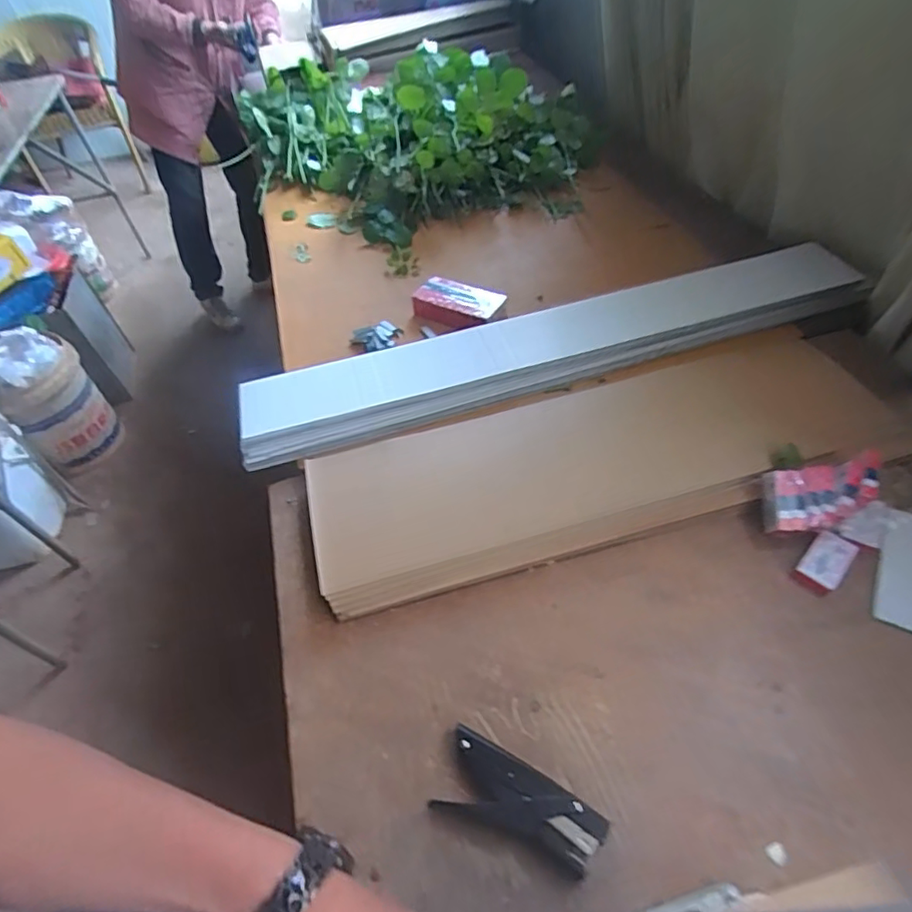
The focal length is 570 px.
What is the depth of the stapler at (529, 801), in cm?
51.0
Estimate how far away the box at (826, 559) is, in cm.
62.8
